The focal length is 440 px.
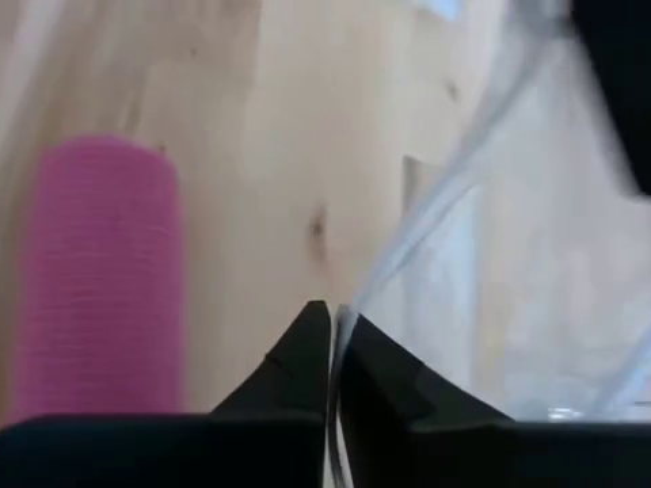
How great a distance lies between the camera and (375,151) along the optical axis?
0.724ft

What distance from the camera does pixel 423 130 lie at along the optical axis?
0.799 ft

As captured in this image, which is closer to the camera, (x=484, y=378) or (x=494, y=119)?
(x=484, y=378)

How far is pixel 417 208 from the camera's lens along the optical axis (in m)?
0.229

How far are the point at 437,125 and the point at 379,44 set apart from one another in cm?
5.5

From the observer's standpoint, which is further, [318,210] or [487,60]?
[487,60]

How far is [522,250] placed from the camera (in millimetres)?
271

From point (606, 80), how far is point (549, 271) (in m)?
0.215

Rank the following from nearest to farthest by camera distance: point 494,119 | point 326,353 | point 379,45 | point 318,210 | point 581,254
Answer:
point 326,353
point 318,210
point 379,45
point 494,119
point 581,254

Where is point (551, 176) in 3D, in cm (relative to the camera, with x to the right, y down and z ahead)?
(15.0, -4.5, 30.5)

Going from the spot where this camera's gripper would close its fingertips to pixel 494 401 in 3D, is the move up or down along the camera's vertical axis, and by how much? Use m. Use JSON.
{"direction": "down", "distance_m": 0.063}

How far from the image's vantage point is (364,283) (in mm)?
199

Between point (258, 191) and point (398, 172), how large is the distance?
81mm

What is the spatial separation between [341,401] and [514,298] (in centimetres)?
19.7

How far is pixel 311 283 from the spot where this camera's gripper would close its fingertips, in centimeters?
7.5

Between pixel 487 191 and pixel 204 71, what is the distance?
17.3 centimetres

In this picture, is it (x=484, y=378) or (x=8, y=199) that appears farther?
(x=484, y=378)

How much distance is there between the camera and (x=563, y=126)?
328 millimetres

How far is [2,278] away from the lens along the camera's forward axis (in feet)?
0.401

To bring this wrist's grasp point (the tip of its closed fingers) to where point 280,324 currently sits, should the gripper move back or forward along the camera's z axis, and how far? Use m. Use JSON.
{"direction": "forward", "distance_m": 0.063}

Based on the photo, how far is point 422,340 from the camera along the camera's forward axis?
0.698ft

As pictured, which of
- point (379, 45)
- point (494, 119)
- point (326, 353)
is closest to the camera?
point (326, 353)

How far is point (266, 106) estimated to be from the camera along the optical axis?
0.622ft

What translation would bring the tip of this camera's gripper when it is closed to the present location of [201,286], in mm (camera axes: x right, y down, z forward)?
(-47, -3, 48)

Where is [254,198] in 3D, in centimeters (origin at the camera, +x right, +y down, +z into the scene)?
(-2.9, -1.8, 17.7)

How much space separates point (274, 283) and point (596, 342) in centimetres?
23.5

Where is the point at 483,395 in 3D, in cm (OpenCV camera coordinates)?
(8.0, 7.7, 23.0)
